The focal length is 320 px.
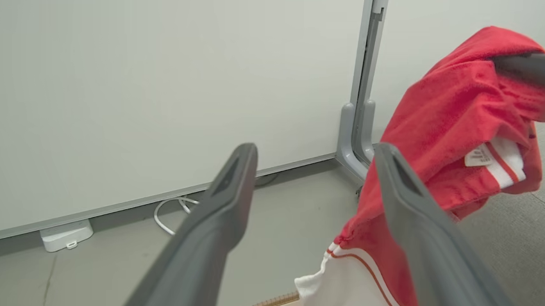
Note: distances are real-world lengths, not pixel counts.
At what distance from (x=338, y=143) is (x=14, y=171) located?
74.1cm

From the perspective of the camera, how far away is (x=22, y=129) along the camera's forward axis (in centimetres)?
62.6

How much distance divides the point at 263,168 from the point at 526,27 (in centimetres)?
102.3

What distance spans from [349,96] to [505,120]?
2.397 ft

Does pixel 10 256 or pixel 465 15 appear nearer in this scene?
pixel 10 256

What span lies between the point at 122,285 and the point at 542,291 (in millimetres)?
717

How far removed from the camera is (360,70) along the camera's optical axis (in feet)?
2.718

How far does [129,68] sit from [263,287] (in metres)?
0.505

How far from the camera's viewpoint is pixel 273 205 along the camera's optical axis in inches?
34.47

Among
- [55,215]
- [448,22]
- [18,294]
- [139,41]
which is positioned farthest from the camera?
[448,22]

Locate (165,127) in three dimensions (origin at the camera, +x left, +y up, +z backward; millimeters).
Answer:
(225, 57, -720)

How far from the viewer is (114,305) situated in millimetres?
646

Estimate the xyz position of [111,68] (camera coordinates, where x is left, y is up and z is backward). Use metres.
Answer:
(0.294, 0.158, -0.623)

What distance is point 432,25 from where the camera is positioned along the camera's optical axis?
0.820 metres

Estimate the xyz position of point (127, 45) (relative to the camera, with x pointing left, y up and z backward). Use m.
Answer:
(0.263, 0.200, -0.611)

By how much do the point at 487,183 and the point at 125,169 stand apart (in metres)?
0.723

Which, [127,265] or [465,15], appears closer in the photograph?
[127,265]

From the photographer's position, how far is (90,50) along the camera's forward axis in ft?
1.956

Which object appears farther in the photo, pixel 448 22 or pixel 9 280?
pixel 448 22

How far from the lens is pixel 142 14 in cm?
59.2

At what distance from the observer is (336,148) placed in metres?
0.945

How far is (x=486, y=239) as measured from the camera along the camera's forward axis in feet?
1.371

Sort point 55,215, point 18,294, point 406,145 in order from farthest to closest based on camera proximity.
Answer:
1. point 55,215
2. point 18,294
3. point 406,145
